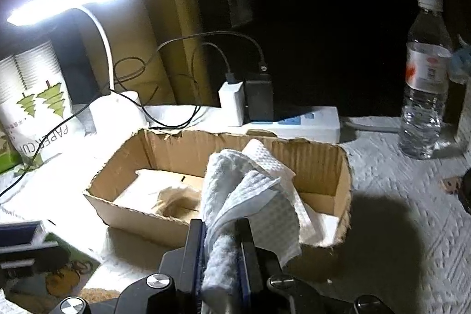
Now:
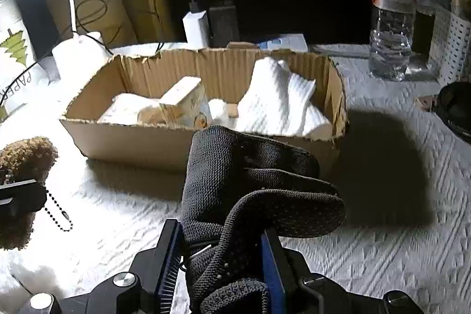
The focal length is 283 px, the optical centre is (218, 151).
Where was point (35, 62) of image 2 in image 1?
[72, 115]
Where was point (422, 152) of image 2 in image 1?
[439, 240]
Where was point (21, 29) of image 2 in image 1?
[59, 81]
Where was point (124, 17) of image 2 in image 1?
[163, 75]
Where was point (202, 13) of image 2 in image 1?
[238, 85]
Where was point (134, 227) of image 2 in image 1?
hidden
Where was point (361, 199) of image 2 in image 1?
[373, 291]
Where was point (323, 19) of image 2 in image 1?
[357, 83]
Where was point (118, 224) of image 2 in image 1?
hidden
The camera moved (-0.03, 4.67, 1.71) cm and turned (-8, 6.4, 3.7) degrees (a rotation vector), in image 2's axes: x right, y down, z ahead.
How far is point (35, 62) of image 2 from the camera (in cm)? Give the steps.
Match in image 1: (72, 115)
Lens distortion: too large to triangulate
Depth by eye ≈ 39.3 cm
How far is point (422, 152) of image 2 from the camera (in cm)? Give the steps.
Match in image 1: (439, 240)
Lens distortion: too large to triangulate
Depth by eye ≈ 24.1 cm
